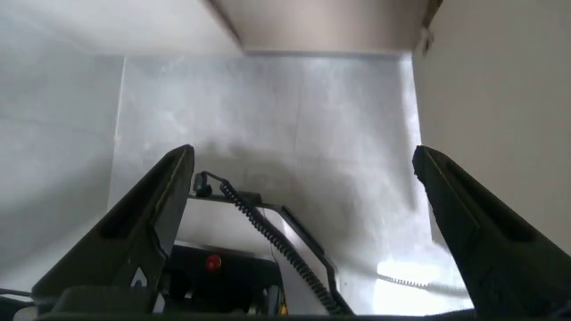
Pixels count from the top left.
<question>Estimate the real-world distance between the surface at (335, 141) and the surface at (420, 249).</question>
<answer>Approx. 13.4 inches.</answer>
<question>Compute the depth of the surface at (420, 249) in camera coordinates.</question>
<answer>Approx. 28.1 inches.</answer>
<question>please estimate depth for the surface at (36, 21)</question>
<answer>Approx. 22.6 inches.</answer>
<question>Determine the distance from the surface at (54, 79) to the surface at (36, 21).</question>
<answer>Approx. 6.7 inches.</answer>
